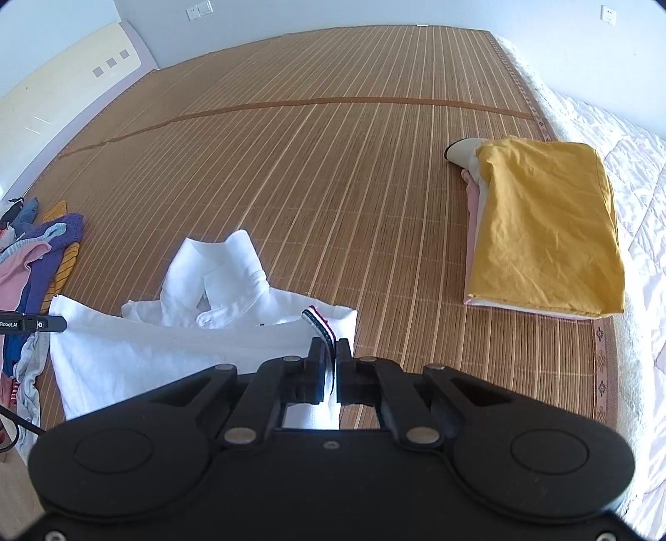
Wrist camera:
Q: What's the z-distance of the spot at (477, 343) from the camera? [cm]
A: Close to 24.0 centimeters.
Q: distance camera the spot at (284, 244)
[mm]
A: It's about 326 millimeters away.
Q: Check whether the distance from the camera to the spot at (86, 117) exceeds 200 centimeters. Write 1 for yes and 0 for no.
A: 0
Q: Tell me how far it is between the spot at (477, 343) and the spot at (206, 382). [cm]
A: Around 22.7 centimeters.
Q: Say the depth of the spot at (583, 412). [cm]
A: 18.7 centimeters, roughly.
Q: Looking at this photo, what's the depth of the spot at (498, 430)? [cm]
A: 5.3 centimeters, roughly.
